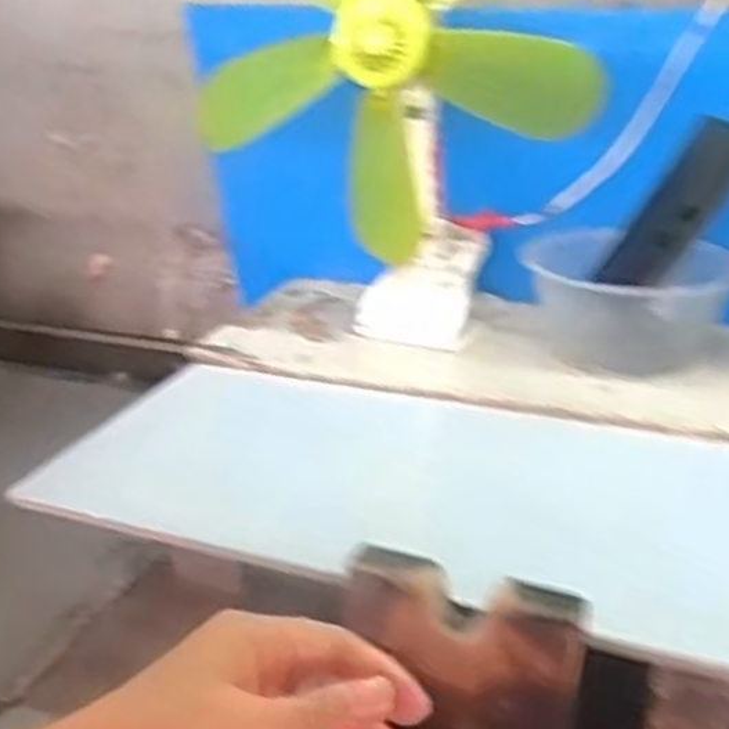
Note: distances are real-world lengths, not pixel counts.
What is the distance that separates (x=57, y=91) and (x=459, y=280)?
0.477 m

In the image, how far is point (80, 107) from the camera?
3.286ft

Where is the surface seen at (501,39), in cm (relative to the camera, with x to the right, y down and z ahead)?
(9.4, -22.4, 69.4)

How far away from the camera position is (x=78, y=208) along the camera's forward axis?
1.039m

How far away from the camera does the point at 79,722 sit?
13.24 inches

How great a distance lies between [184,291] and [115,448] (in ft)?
1.345

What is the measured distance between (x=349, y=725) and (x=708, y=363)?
532 millimetres

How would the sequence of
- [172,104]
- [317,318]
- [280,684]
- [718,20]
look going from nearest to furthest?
[280,684], [718,20], [317,318], [172,104]

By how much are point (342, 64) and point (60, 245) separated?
1.498ft

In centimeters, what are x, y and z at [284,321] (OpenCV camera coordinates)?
(-6.9, -3.7, 85.4)

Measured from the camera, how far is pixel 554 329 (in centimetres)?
81.0

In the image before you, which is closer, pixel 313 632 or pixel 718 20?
pixel 313 632

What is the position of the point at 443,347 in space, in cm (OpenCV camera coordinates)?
(6.4, -1.3, 81.3)

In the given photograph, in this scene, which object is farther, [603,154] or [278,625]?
[603,154]

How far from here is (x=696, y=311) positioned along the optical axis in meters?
0.766

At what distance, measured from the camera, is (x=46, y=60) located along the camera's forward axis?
996 millimetres

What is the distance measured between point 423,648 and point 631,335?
366 millimetres

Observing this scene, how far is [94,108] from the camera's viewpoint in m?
0.998

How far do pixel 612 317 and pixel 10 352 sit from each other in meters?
0.665

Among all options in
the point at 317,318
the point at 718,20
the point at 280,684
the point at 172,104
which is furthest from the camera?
the point at 172,104

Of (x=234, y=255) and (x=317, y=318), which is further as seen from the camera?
(x=234, y=255)

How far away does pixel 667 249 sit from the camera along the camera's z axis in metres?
0.758

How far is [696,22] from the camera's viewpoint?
0.760 meters
